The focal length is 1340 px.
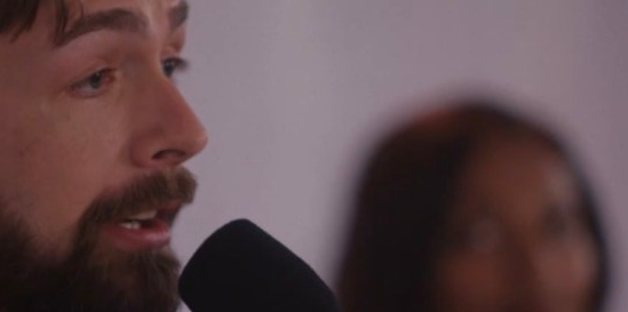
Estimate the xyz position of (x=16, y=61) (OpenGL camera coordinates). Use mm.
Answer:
(-296, 95, -1325)

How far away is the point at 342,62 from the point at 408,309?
46 centimetres

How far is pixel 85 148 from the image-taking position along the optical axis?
1.32m

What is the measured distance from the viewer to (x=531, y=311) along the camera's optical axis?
8.07ft

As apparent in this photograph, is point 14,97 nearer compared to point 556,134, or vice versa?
point 14,97

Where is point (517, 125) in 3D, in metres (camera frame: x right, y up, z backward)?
(0.38, 0.06, -2.50)

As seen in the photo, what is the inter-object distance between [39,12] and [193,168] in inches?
36.2

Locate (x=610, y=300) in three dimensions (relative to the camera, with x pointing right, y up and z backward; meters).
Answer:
(0.59, -0.29, -2.67)

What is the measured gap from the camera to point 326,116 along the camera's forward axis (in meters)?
2.39

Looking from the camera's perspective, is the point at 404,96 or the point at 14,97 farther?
the point at 404,96

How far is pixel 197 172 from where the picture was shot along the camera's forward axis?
2.24 m

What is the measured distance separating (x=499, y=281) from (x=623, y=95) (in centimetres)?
55

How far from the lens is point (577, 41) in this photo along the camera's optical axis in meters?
2.66

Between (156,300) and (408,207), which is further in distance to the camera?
(408,207)

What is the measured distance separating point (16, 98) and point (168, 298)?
26 cm

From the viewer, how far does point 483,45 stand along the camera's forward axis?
2.54m

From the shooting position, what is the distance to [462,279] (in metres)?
2.41

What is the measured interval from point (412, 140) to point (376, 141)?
0.07 m

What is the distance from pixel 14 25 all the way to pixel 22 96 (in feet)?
0.23

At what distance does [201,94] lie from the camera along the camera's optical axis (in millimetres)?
2256

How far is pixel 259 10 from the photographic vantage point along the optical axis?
2328mm
